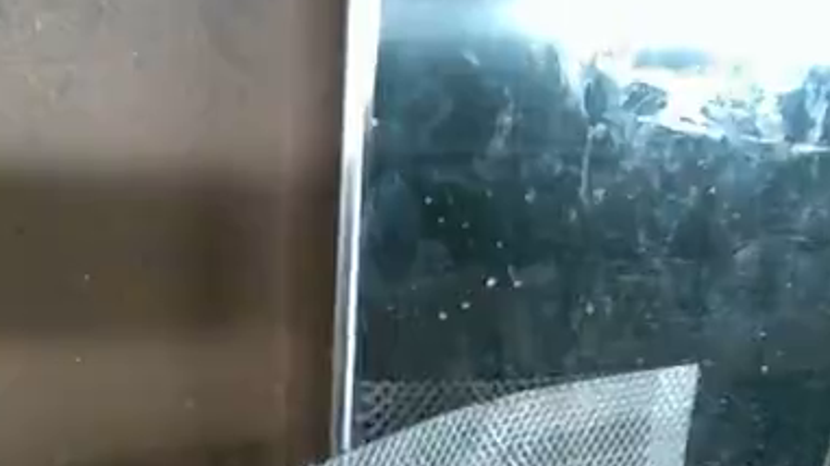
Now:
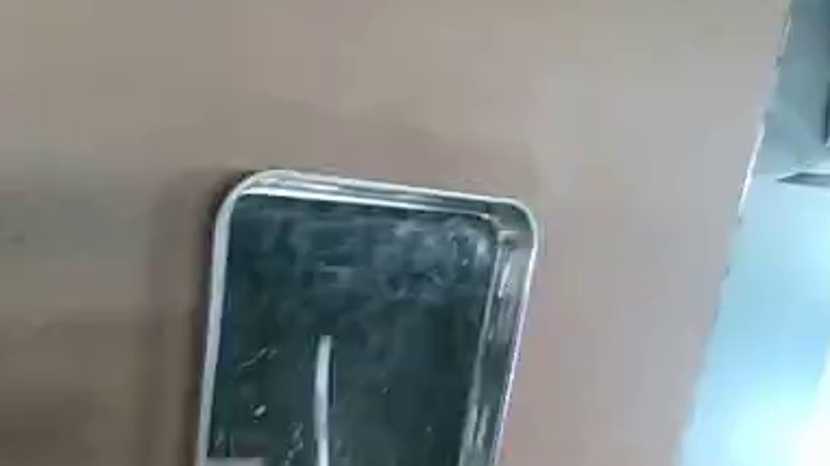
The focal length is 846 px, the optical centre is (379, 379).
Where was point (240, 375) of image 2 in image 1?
[434, 343]
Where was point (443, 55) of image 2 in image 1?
out of view
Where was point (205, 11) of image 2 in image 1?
out of view
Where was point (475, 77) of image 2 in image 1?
out of view
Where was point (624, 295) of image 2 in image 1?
out of view
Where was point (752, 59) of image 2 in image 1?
out of view
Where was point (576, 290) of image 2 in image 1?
out of view
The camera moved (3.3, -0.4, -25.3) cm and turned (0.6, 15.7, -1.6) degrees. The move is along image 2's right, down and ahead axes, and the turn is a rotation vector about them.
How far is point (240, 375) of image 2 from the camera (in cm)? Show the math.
Same point in image 1: (434, 343)
Lens distortion: small
With the camera's turn undone = (434, 343) rotated by (-0.6, -15.7, 1.6) degrees = (200, 350)
Parallax in x = 200 - 240 = -40 px
Pixels from centre = 200 - 379 = -179 px
Depth = (focal length · move right - pixels from centre · move ahead) / parallax = (846 · 3.3 - (-179) · (-25.3)) / (-40) = (2791.8 - 4528.7) / (-40) = -1736.9 / (-40) = 43.4 cm
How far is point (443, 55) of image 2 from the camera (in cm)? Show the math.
Same point in image 1: out of view, so can't triangulate
Estimated depth ≈ 44.5 cm
